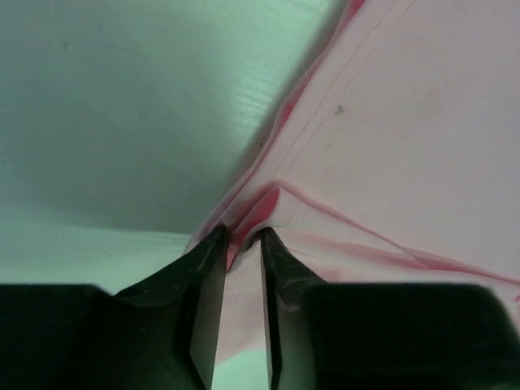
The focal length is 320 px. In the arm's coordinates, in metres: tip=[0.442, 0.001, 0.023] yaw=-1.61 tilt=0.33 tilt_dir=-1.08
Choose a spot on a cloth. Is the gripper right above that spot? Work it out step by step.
Cloth: at (383, 178)
Going straight down, the gripper lands at: (242, 233)
Error right in the picture ≈ 0.067 m
Error up in the picture ≈ 0.021 m
Picture right, in the arm's axes = (cos(yaw), sin(yaw)) = (cos(-1.61), sin(-1.61)) = (-0.039, -0.999)
Picture up, in the arm's axes = (-sin(yaw), cos(yaw)) = (0.999, -0.039)
Move = error right × picture right + error up × picture up = 0.067 × (-0.039, -0.999) + 0.021 × (0.999, -0.039) = (0.018, -0.068) m
Goal = tip + move = (0.442, 0.001) + (0.018, -0.068) = (0.460, -0.067) m
Distance to move = √(0.018² + (-0.068)²) = 0.070 m
Lined up (within 0.02 m)? 0.070 ≥ 0.02, so no
